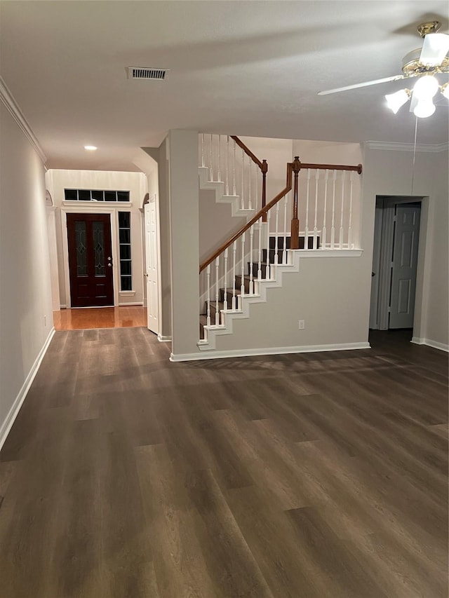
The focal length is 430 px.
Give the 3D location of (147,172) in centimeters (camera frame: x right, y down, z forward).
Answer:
(-117, -194, 649)

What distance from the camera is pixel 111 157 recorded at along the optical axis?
20.4 feet

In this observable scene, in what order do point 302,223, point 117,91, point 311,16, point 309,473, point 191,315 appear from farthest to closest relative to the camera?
point 302,223 > point 191,315 > point 117,91 > point 309,473 > point 311,16

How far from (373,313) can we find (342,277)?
69.5 inches

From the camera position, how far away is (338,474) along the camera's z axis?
106 inches

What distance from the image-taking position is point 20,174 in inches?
168

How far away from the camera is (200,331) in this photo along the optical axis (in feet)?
18.4

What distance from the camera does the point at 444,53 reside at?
2283 mm

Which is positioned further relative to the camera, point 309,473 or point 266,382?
point 266,382

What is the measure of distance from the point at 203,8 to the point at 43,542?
282 centimetres

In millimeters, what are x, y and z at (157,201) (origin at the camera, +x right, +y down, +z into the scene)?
(-925, -1347, 5871)

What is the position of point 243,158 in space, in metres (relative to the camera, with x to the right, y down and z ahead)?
(0.25, -1.86, 5.63)

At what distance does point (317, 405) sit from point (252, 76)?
2733 mm

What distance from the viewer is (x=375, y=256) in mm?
6797

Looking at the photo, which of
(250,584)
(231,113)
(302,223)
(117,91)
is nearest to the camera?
(250,584)

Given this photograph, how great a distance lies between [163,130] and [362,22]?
280cm

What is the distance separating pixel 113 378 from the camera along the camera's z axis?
14.8 feet

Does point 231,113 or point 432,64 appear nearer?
point 432,64

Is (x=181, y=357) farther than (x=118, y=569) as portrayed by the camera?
Yes

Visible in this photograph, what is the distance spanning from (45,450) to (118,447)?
499 mm

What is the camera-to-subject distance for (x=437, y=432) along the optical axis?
3270 mm

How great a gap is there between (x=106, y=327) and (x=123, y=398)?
3412 millimetres

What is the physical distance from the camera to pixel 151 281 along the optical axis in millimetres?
6613
